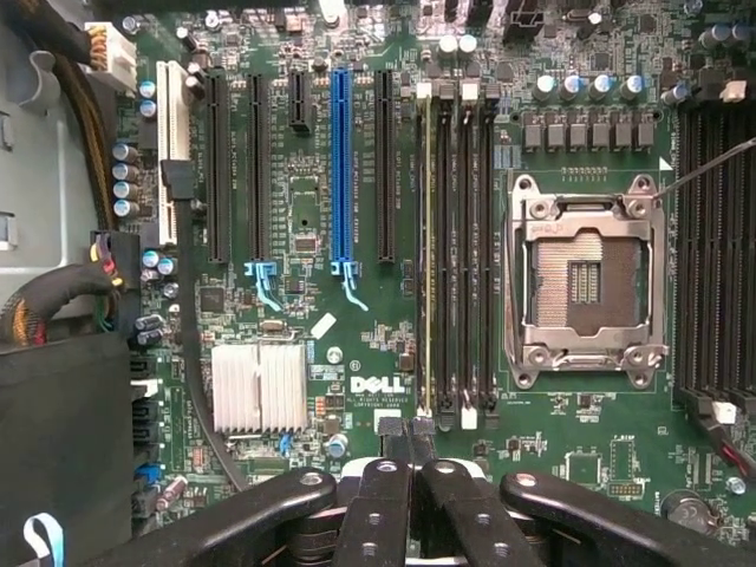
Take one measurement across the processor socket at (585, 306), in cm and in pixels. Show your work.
Real size ~ 8.4 cm
Edges: (585, 195), (585, 370)
Size in pixels = 370 - 195 = 175 px
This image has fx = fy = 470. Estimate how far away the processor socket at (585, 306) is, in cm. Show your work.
Distance from the camera = focal length * real size / size in pixels = 470 * 8.4 / 175 = 22.6 cm
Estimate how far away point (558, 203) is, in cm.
22.4
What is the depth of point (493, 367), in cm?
22.9
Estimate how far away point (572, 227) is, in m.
0.22
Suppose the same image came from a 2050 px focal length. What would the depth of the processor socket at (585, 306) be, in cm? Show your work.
Distance from the camera = focal length * real size / size in pixels = 2050 * 8.4 / 175 = 98.4 cm
